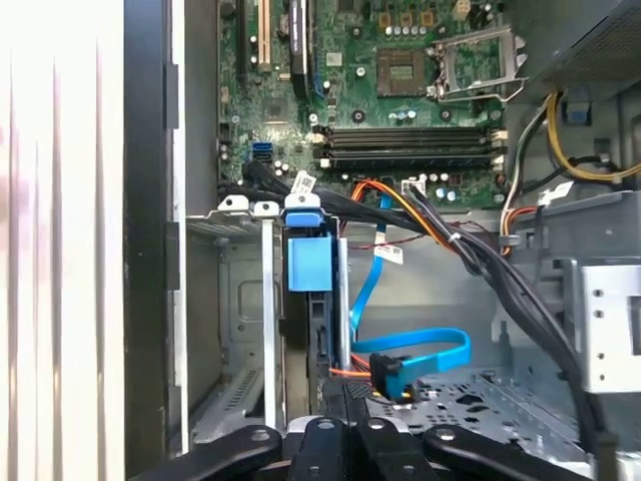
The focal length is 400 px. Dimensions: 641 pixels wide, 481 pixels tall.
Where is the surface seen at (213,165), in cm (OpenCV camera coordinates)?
(-8.4, -6.5, 31.8)

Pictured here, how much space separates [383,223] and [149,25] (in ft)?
0.600

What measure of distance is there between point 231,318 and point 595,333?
0.865 ft

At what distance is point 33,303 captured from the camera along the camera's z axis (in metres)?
0.354

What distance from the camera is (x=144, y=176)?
0.181 m

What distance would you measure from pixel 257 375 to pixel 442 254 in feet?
0.622

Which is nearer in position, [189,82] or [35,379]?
[189,82]

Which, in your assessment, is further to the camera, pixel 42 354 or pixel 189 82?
pixel 42 354

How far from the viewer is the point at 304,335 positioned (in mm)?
199

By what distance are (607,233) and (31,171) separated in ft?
1.482

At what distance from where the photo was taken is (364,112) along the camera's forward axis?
0.340 metres

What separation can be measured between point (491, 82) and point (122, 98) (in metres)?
0.280

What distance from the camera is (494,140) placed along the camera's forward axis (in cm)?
32.8

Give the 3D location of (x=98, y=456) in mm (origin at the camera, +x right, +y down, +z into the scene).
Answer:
(-196, 187, 349)

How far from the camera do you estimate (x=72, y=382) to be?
35.1 cm

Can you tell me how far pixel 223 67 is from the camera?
343 millimetres

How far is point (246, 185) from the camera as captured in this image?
0.313 m

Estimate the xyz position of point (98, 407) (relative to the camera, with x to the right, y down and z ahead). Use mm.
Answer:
(-196, 143, 350)

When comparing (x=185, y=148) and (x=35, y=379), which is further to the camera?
(x=35, y=379)

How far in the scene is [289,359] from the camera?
0.199 m

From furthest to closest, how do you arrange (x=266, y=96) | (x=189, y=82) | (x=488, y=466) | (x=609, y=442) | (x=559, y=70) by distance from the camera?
(x=266, y=96), (x=559, y=70), (x=189, y=82), (x=609, y=442), (x=488, y=466)

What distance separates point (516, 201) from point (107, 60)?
392mm

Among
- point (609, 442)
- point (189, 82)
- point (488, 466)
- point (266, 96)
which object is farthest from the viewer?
point (266, 96)
